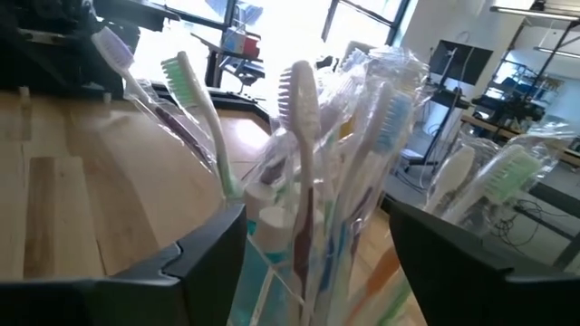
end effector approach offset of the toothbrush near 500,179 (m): 0.039
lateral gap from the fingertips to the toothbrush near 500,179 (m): right by 0.093
